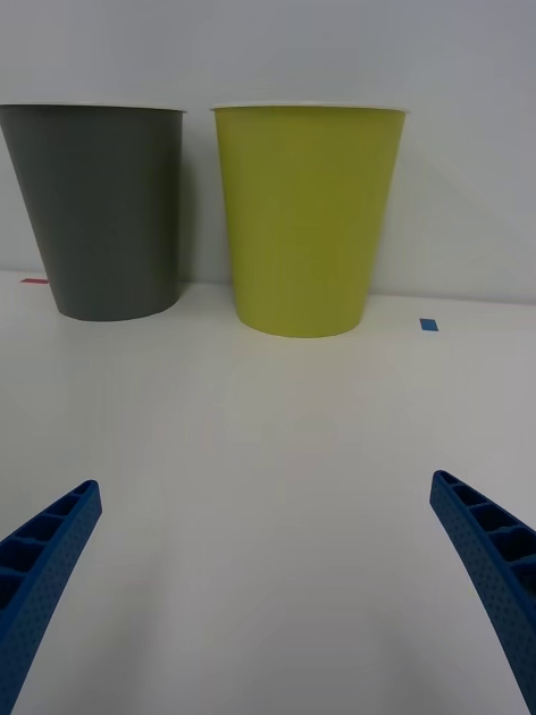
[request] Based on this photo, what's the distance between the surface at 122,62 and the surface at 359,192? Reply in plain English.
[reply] Straight line: 366mm.
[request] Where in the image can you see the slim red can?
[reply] I can't see the slim red can here.
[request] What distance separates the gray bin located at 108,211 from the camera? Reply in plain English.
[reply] Approximately 471mm.
